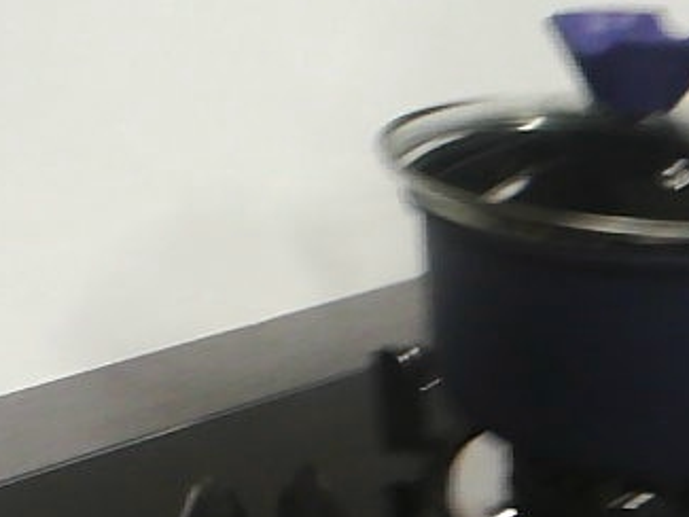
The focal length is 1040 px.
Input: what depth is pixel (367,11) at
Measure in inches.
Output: 23.5
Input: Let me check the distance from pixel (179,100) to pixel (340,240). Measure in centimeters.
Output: 13.9
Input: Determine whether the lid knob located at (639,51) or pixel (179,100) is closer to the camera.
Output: lid knob located at (639,51)
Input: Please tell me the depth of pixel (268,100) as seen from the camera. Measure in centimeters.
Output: 58.0
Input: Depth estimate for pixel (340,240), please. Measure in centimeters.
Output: 63.3
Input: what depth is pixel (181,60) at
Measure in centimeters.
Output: 54.6
